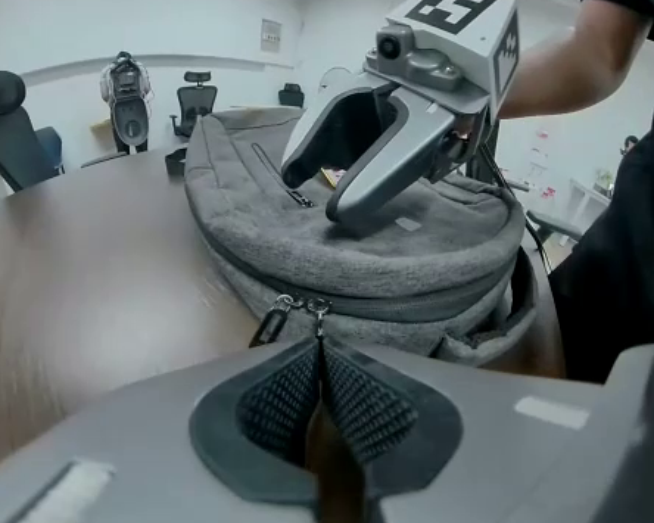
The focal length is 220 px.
Q1. Find the distance between pixel column 240, row 134 and the camera.
A1. 27.1 centimetres

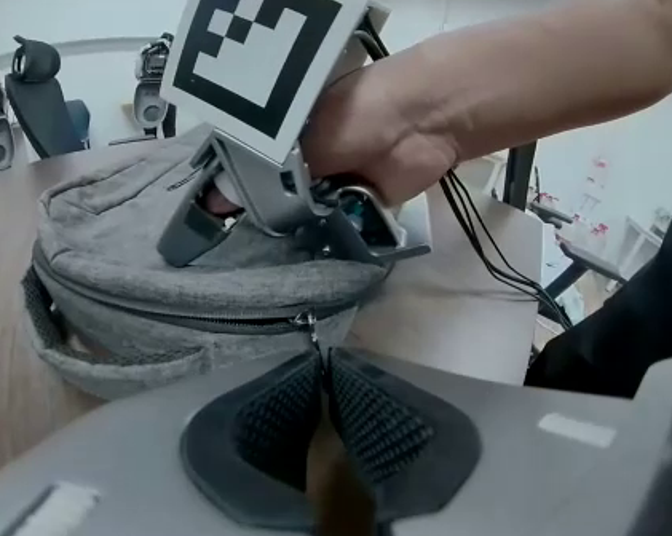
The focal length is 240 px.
Q2. Find the distance between pixel column 292, row 112 and the camera.
A2. 6.9 centimetres

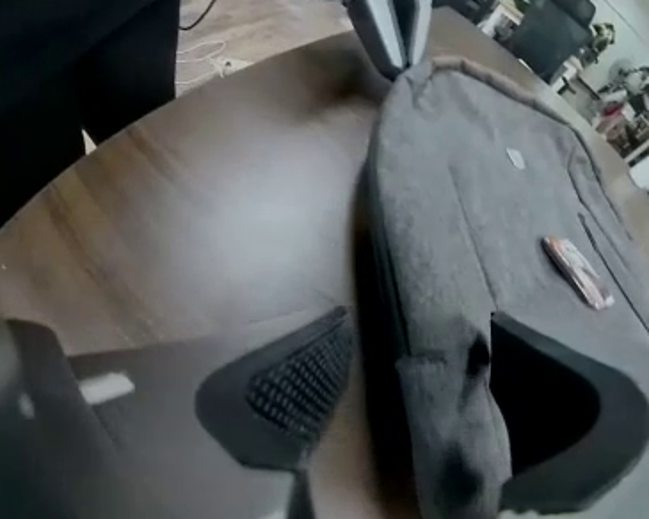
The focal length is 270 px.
Q3. Find the distance between pixel column 308, row 240 and the camera.
A3. 16.2 centimetres

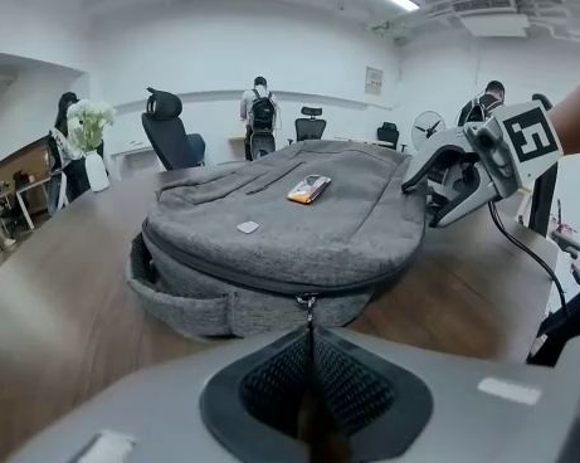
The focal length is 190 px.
Q4. Find the distance between pixel column 311, row 71 and the camera.
A4. 268.2 centimetres

